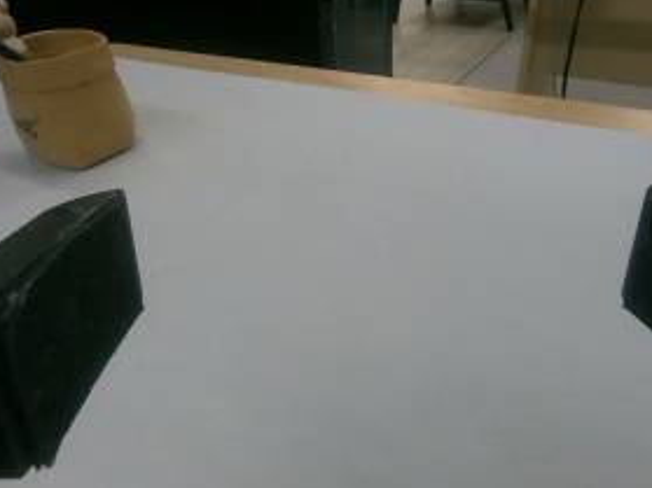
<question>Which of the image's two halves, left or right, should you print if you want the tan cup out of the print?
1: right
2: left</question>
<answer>1</answer>
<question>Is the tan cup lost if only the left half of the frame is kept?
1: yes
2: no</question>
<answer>2</answer>
